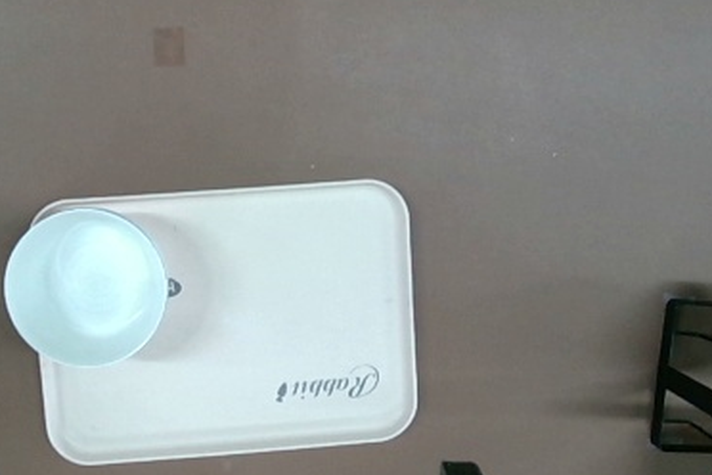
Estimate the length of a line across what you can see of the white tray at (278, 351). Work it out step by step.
Actual size ~ 21.8 cm
Edge pixels: (217, 192), (235, 452)
Size in the image = sqrt((235 - 217)**2 + (452 - 192)**2) = 261 px
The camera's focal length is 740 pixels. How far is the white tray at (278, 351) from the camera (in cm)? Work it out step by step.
Distance from the camera = focal length * actual size / size in the image = 740 * 21.8 / 261 = 61.8 cm
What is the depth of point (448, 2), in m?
0.592
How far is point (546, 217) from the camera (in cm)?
61.4
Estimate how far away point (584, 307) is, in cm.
62.3
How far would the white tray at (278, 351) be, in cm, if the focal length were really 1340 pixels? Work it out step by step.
Distance from the camera = focal length * actual size / size in the image = 1340 * 21.8 / 261 = 111.9 cm
